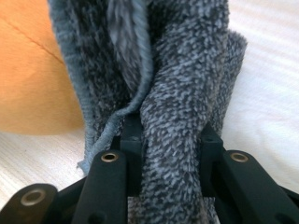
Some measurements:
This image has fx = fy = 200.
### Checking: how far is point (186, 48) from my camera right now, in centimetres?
7.3 cm

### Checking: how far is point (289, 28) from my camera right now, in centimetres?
14.2 cm

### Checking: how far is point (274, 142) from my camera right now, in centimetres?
12.2 cm

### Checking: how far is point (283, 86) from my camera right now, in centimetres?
13.1 cm

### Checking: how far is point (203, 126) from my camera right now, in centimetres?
8.0 cm

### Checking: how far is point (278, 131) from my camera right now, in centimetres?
12.4 cm

